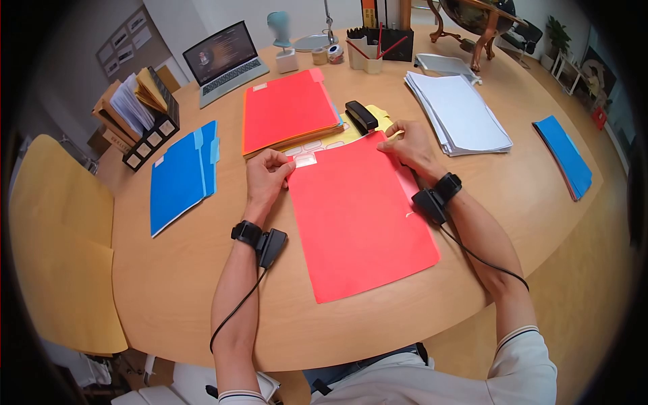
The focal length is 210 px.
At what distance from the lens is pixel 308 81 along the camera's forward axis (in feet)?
1.720

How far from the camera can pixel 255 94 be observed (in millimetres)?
540

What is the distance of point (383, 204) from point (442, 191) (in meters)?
0.111

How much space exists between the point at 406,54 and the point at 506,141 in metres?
0.446

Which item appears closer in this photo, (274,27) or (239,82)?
(274,27)

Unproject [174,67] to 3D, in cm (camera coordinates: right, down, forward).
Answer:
(-156.4, -136.6, 137.1)

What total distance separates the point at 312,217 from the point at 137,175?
70.6 cm

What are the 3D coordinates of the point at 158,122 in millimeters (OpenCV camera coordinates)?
(-605, -280, 528)

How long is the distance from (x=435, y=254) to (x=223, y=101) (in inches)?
30.16

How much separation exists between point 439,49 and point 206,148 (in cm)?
100.0

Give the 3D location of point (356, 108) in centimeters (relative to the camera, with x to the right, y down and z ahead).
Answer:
(6.9, -21.2, 44.3)

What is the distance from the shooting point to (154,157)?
551mm

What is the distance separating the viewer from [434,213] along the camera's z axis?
0.328m

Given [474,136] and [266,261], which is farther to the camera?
[474,136]

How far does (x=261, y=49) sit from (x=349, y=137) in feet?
2.290

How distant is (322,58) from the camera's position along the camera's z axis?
23.74 inches

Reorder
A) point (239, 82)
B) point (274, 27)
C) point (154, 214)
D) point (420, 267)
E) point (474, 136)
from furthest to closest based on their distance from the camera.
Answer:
point (239, 82) → point (274, 27) → point (154, 214) → point (474, 136) → point (420, 267)

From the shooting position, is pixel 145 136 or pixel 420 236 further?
pixel 145 136

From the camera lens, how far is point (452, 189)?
0.958ft

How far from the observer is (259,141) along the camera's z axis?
1.474 ft

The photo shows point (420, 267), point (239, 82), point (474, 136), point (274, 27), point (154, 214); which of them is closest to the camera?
point (420, 267)

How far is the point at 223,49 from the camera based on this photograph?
24.68 inches

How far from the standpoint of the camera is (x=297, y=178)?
16.44 inches
